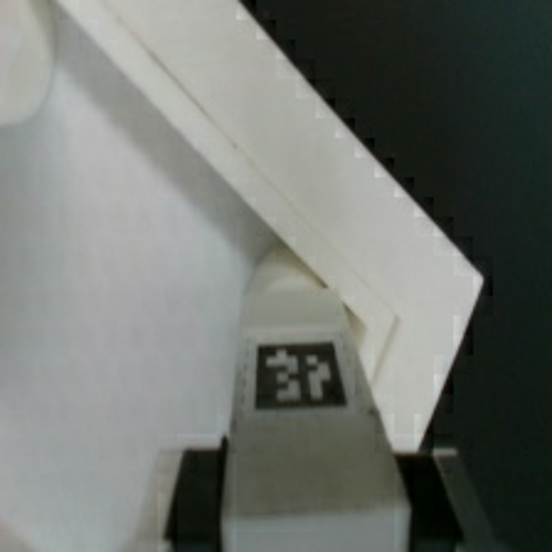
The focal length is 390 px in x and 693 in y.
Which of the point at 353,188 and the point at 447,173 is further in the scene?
the point at 447,173

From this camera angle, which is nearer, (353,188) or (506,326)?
(353,188)

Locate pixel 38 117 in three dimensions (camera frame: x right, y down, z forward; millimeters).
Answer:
(-88, -32, 142)

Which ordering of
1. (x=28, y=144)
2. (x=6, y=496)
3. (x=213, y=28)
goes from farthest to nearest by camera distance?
(x=6, y=496) → (x=28, y=144) → (x=213, y=28)

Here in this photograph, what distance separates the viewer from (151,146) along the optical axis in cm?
14.5

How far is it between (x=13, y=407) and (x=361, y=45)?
159 millimetres

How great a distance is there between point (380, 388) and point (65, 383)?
123mm

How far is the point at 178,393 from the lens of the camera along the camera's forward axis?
0.16 metres

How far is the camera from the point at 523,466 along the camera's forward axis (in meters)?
0.17

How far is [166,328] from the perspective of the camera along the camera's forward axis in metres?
0.15

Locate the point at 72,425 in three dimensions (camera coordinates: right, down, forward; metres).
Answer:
(-0.085, 0.035, 0.160)

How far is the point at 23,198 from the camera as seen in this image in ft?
0.48

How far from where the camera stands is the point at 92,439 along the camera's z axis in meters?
0.16

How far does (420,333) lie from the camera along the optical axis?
0.13m

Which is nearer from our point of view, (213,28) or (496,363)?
(213,28)

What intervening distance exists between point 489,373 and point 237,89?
0.12 meters

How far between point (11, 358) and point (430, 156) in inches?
6.71

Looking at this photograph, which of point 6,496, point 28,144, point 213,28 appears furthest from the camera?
point 6,496

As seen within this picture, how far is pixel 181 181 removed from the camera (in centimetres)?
14.7

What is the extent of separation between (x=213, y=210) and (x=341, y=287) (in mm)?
53

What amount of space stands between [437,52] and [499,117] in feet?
0.09

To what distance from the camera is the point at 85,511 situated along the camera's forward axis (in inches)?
6.54

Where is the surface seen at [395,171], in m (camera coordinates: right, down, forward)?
(0.044, -0.022, 0.150)
